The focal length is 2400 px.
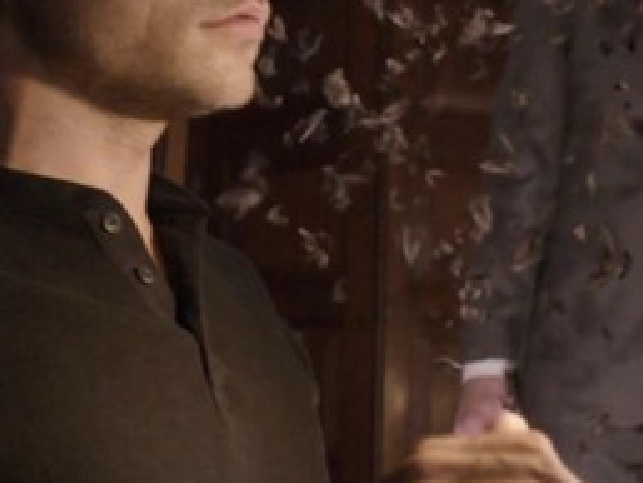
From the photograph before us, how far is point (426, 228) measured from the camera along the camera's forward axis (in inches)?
226

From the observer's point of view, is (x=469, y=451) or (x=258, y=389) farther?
(x=258, y=389)

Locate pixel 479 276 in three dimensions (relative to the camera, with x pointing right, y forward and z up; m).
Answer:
(0.21, 3.25, -0.05)

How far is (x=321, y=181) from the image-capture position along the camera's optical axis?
573cm

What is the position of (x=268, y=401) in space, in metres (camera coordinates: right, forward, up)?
(-0.03, 1.32, -0.09)

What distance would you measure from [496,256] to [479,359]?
0.48 ft

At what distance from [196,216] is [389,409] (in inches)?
171

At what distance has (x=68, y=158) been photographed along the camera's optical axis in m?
1.26

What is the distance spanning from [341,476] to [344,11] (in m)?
1.11

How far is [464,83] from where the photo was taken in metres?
5.80

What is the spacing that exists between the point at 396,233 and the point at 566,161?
2.50 m

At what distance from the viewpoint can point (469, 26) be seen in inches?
224

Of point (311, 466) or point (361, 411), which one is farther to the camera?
point (361, 411)

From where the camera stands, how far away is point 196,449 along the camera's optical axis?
118 centimetres

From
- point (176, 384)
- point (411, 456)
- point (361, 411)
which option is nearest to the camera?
point (411, 456)

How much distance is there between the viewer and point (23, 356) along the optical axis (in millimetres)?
1126

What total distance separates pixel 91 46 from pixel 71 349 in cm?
18

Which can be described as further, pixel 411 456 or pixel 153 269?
pixel 153 269

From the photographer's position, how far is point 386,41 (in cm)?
577

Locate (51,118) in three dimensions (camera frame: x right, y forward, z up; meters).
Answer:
(-0.14, 1.27, 0.06)

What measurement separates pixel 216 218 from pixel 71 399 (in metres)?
4.68

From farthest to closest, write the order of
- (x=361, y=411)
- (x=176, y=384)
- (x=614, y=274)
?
(x=361, y=411), (x=614, y=274), (x=176, y=384)

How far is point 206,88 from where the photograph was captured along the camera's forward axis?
4.15ft
